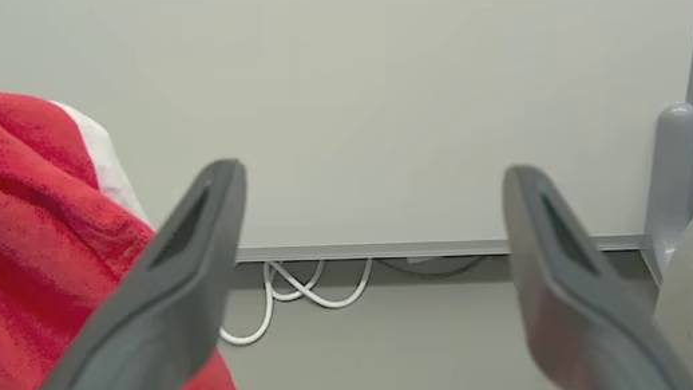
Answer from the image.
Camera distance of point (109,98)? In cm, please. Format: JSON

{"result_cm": 70.6}

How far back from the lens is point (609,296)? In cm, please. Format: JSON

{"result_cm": 7.7}

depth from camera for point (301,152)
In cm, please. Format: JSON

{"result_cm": 71.6}

